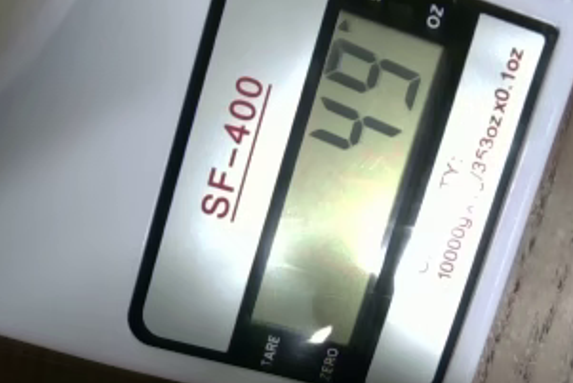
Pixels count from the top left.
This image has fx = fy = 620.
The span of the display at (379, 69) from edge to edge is 1.8 cm.
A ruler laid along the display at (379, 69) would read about 5.1 cm.
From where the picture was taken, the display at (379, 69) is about 10.0 cm away.
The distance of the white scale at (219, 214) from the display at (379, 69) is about 3.5 cm.
